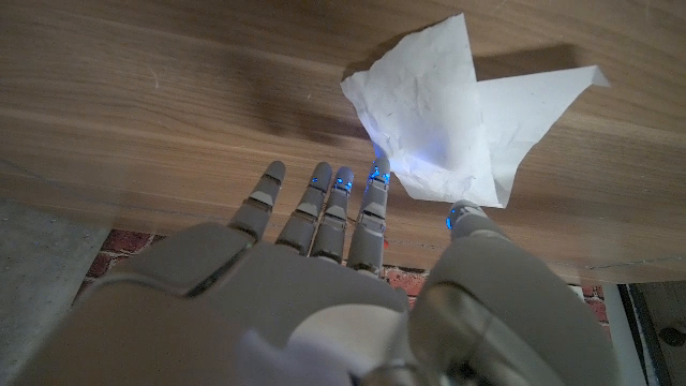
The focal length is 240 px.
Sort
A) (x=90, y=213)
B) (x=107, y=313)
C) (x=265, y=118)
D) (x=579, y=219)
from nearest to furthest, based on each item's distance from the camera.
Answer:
(x=107, y=313) → (x=265, y=118) → (x=579, y=219) → (x=90, y=213)

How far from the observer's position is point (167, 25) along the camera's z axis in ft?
0.43

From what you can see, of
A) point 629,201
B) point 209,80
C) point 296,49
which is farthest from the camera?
point 629,201

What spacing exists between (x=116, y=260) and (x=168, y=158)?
584 millimetres

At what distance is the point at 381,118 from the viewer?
6.17 inches

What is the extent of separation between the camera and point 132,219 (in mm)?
531

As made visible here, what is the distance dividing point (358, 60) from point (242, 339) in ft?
0.46

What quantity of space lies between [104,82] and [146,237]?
0.65 m

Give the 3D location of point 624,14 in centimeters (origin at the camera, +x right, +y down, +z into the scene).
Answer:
(12.6, -7.9, 10.9)

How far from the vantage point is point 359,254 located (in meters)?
0.12

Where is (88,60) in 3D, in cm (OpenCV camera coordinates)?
(-16.9, -8.5, 15.6)

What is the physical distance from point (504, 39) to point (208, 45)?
0.536ft

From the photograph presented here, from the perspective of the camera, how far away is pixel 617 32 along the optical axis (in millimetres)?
116

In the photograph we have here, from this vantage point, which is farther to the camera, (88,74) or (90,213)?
(90,213)

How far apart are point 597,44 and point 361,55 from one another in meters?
0.12

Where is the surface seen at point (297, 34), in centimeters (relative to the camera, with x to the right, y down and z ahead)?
(-2.7, -8.5, 13.1)

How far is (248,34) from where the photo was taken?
0.13 metres

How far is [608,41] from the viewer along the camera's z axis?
11.9cm

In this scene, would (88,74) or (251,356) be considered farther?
(88,74)

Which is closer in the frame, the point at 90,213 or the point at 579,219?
the point at 579,219

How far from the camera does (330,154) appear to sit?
23.3 centimetres

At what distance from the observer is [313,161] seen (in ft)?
0.81
